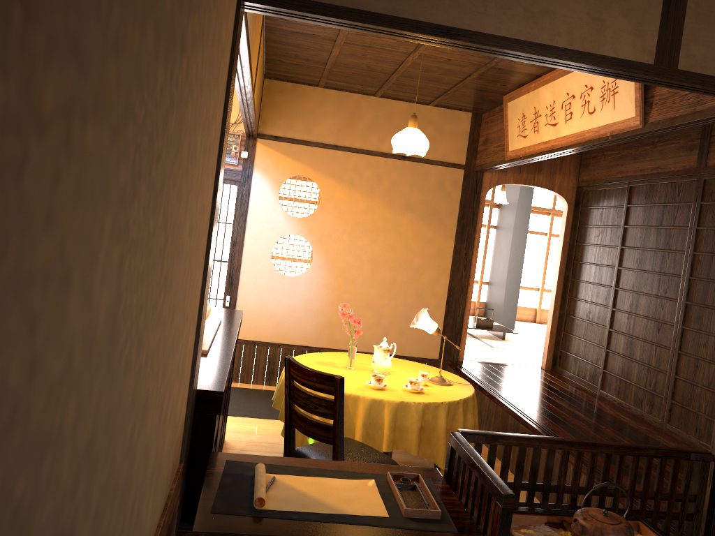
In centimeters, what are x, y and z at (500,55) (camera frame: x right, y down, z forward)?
(58, -78, 249)

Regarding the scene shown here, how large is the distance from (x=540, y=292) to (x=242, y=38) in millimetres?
9303

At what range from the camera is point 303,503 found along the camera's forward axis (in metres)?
1.97

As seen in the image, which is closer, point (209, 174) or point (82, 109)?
point (82, 109)

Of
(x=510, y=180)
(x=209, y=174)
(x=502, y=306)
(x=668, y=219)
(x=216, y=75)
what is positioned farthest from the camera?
(x=502, y=306)

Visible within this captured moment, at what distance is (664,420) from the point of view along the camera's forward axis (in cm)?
481

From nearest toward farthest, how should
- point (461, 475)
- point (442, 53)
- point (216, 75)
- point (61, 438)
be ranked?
1. point (61, 438)
2. point (216, 75)
3. point (461, 475)
4. point (442, 53)

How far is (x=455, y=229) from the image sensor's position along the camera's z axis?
254 inches

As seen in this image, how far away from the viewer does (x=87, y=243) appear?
696 millimetres

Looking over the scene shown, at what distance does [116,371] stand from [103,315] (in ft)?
0.53

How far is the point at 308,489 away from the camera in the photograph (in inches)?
81.9

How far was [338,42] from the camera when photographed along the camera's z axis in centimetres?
458

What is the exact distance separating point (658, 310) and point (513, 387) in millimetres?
1405

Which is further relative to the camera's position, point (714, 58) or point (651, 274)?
point (651, 274)

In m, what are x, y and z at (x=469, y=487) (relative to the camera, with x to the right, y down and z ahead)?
(0.40, 0.84, 2.19)

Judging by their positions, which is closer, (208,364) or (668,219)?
(208,364)

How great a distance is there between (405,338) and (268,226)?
1.82 metres

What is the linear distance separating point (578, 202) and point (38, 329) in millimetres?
6640

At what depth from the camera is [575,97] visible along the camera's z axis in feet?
14.1

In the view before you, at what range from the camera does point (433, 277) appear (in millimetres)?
6442

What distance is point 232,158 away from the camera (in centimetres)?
607

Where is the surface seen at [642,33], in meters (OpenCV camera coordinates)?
(1.15, -0.88, 2.50)

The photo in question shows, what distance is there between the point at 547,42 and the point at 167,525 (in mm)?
2218
